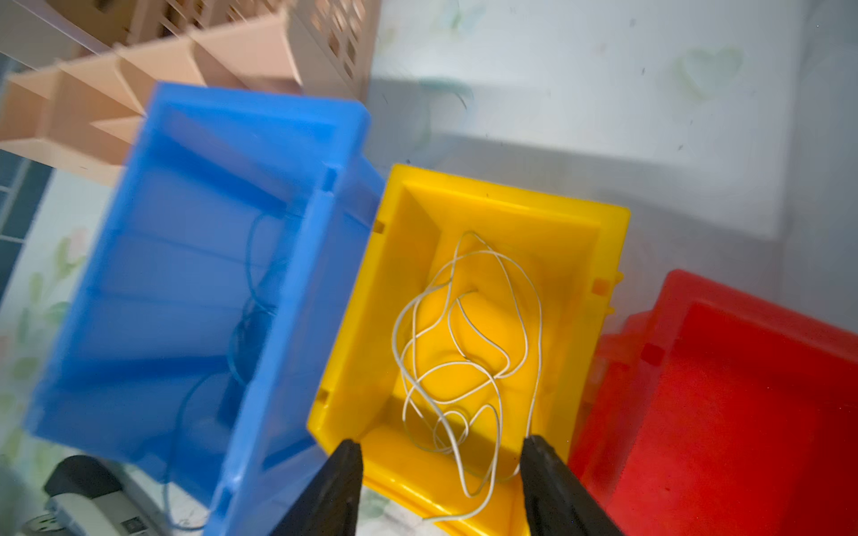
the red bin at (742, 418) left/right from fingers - 6.8 inches right
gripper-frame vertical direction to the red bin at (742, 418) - down
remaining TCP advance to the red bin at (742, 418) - 2.2 inches
